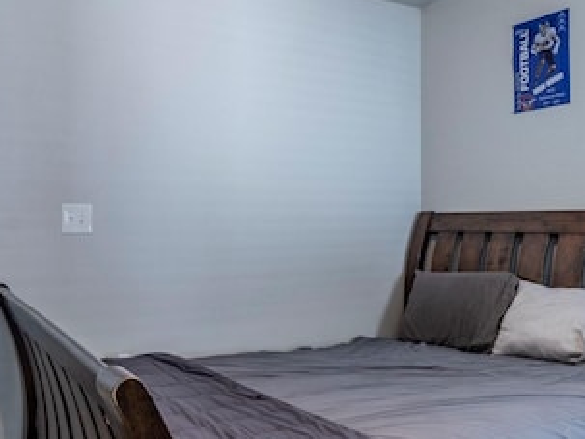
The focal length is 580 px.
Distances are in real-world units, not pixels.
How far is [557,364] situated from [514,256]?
30.7 inches

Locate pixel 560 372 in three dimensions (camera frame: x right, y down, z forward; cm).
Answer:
(97, 55, 217)

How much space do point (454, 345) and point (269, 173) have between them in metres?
1.20

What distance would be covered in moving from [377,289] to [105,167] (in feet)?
5.55

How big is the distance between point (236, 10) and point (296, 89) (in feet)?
1.63

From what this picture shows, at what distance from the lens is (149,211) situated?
2.58 m

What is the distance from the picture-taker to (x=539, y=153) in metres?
2.97

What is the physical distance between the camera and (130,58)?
2540mm

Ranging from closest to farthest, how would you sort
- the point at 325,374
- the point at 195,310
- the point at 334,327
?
the point at 325,374 → the point at 195,310 → the point at 334,327

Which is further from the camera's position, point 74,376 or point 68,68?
point 68,68

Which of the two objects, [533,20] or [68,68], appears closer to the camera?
[68,68]

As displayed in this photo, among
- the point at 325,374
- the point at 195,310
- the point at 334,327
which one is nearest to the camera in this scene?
the point at 325,374

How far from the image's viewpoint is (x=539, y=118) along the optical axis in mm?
2971

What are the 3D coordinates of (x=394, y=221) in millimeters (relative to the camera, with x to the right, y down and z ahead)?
(592, 11, 3447)

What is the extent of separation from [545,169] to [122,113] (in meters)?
2.06

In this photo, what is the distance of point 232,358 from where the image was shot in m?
2.52

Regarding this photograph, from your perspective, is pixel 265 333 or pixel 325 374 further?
pixel 265 333

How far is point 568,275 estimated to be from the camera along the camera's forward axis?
2741 millimetres

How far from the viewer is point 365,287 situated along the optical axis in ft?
10.9

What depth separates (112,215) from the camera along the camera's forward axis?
8.16 feet

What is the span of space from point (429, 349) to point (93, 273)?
5.05 feet

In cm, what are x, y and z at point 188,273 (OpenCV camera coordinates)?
(-49, 25, 269)

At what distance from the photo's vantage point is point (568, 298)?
8.10 ft
